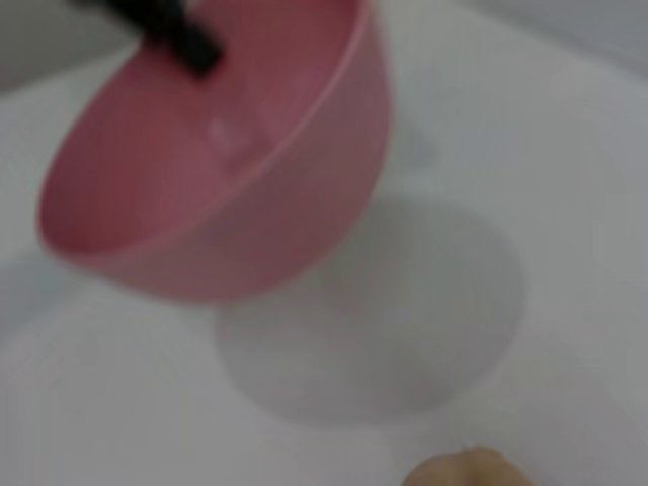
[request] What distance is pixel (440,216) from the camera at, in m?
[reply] 0.349 m
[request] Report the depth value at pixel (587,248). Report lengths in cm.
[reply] 31.4 cm
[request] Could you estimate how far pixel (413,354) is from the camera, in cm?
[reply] 28.2 cm
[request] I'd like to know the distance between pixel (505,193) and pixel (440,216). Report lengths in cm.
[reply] 4.0 cm
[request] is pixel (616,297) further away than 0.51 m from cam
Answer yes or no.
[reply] no
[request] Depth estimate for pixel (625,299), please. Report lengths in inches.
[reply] 11.3 in
